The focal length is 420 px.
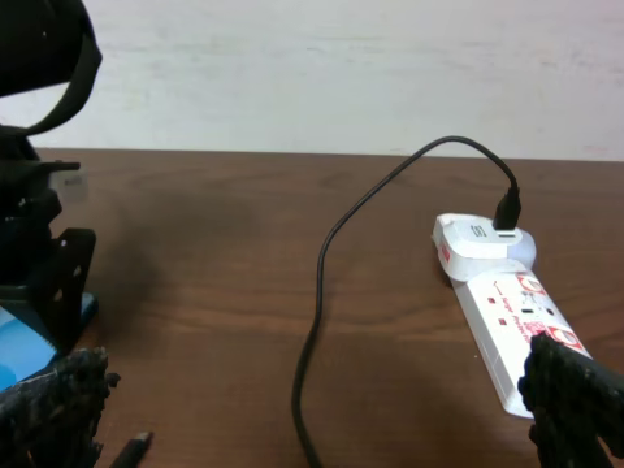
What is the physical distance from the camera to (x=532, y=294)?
0.319 m

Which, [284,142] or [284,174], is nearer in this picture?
[284,174]

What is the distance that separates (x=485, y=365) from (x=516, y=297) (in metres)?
0.059

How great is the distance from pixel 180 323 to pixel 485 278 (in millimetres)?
239

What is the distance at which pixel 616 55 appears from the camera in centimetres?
51.9

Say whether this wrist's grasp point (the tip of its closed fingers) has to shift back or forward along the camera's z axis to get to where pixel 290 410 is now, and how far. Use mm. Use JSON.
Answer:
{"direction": "forward", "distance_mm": 169}

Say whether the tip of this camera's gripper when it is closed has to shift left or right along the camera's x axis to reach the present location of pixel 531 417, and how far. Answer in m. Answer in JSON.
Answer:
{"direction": "right", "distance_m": 0.138}

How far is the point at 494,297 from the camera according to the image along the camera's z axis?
318 mm

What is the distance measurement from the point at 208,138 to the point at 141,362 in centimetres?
37.5

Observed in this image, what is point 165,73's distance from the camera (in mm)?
546

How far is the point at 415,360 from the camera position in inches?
11.74

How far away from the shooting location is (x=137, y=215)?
1.500ft

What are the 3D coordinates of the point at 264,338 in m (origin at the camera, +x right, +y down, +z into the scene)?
(-0.035, 0.078, 0.313)

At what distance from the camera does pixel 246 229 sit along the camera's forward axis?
0.437m

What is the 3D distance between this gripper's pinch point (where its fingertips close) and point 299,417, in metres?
0.182

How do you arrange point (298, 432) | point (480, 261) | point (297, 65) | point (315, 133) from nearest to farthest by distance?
point (298, 432) → point (480, 261) → point (297, 65) → point (315, 133)

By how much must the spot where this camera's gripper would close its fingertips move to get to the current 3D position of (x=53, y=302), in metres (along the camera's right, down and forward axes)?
(-0.141, 0.003, 0.135)

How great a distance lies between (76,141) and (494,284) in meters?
0.583

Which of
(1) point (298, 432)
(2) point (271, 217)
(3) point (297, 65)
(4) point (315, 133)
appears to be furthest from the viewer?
(4) point (315, 133)

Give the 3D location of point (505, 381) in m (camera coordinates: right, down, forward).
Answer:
(0.122, 0.094, 0.269)

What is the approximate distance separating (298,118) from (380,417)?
1.365ft

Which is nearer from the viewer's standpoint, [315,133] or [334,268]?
[334,268]

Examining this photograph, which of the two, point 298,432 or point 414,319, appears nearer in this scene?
point 298,432

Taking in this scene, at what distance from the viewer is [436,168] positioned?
0.565 meters

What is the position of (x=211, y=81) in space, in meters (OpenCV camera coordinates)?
(-0.132, -0.201, 0.549)

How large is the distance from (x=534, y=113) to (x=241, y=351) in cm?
49.4

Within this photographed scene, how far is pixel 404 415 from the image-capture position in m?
0.263
